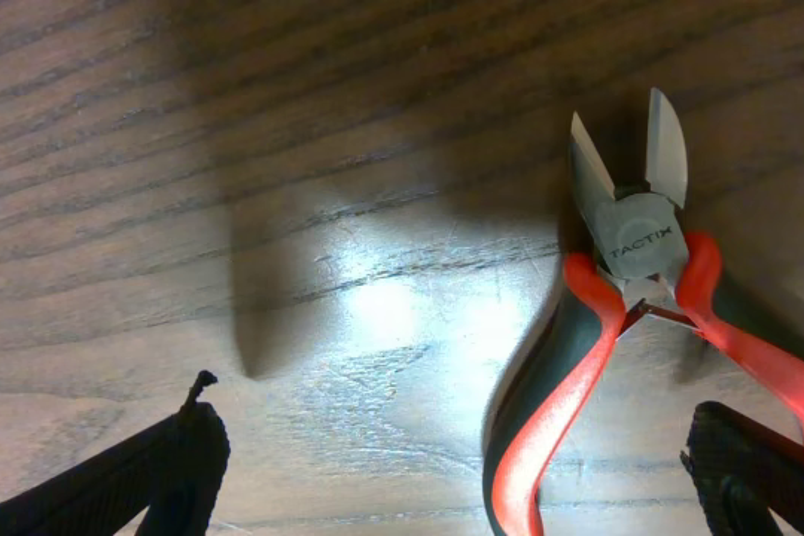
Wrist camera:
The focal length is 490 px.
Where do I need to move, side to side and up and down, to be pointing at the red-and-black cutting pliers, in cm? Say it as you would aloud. Right: three centimetres and up: four centimetres
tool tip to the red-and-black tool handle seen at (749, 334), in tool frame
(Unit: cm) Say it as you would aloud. Right: five centimetres, up: three centimetres and back: zero centimetres
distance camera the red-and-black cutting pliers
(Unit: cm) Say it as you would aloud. Eight centimetres
